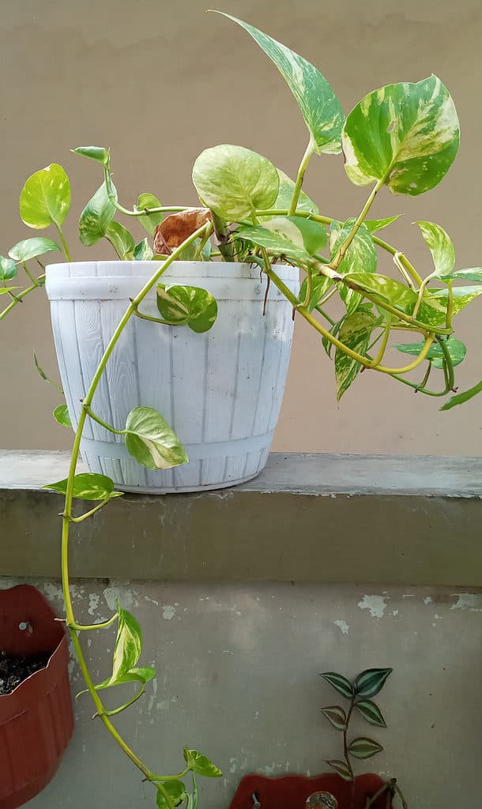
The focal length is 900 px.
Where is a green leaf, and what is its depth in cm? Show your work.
Position in the image: (304, 92)
Edge pixels: (221, 12), (340, 149)
Span in the image = √((340 − 221)² + (149 − 12)²) = 181 px
True span ≈ 13.7 cm
Distance from the camera = focal length × true span ÷ span in the image = 900 × 13.7 ÷ 181 = 68.1 cm
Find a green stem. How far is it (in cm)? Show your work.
Position in the image: (301, 176)
Edge pixels: (289, 215), (311, 138)
Span in the image = √((311 − 289)² + (215 − 138)²) = 80 px
True span ≈ 6.2 cm
Distance from the camera = focal length × true span ÷ span in the image = 900 × 6.2 ÷ 80 = 69.8 cm
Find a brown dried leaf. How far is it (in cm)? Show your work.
Position in the image: (178, 228)
Edge pixels: (153, 246), (208, 208)
Span in the image = √((208 − 153)² + (246 − 208)²) = 67 px
True span ≈ 5.7 cm
Distance from the camera = focal length × true span ÷ span in the image = 900 × 5.7 ÷ 67 = 76.6 cm
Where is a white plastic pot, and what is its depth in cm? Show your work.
Position in the image: (174, 368)
Edge pixels: (47, 295), (276, 424)
Span in the image = √((276 − 47)² + (424 − 295)²) = 263 px
True span ≈ 23.0 cm
Distance from the camera = focal length × true span ÷ span in the image = 900 × 23.0 ÷ 263 = 78.7 cm
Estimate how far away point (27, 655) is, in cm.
92.9
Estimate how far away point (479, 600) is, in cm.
91.4
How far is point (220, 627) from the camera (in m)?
0.924
